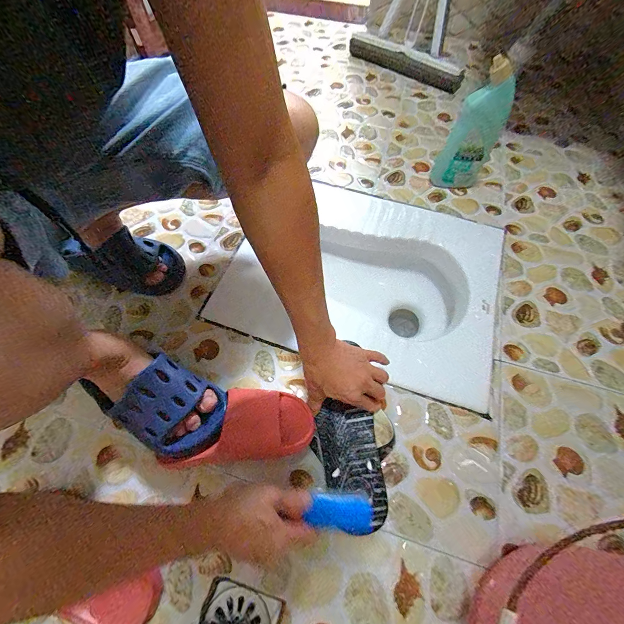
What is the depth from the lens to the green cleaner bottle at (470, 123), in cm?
62.3
